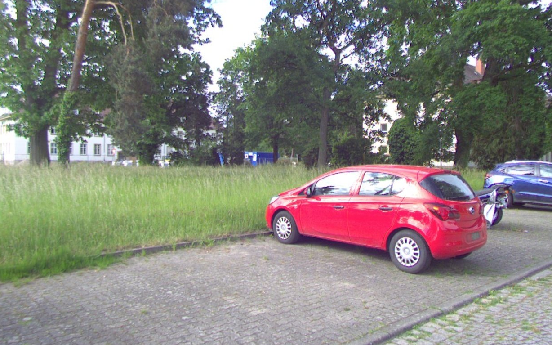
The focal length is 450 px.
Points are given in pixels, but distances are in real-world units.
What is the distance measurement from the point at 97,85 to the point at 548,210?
26297 mm

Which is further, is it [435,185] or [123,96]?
[123,96]

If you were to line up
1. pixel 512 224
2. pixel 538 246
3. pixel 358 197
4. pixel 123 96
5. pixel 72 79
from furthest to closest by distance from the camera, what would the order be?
pixel 72 79 > pixel 123 96 > pixel 512 224 > pixel 538 246 > pixel 358 197

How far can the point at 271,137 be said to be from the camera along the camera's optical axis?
54.6 m

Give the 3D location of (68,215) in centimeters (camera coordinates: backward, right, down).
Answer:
(-724, -342, 68)

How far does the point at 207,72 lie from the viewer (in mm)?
58894

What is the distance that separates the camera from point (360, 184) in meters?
7.21

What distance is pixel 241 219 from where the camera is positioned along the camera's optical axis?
9014 mm

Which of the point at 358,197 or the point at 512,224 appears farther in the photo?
the point at 512,224

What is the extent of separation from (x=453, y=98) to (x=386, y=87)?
820cm

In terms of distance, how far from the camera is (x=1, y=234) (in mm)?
6361

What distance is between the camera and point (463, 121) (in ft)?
108

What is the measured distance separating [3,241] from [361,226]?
208 inches

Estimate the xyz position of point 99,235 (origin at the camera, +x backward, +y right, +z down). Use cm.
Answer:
(-714, -286, 98)

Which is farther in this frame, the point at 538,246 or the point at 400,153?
the point at 400,153

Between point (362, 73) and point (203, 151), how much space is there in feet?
85.7

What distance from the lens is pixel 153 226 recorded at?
804 centimetres

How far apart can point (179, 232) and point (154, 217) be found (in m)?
0.69

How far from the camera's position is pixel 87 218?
24.1ft

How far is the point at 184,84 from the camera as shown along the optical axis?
58.9 metres

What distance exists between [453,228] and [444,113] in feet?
99.9

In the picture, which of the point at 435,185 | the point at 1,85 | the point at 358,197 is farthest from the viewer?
the point at 1,85

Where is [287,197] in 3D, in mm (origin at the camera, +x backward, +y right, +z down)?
(-8277, 199, 449)
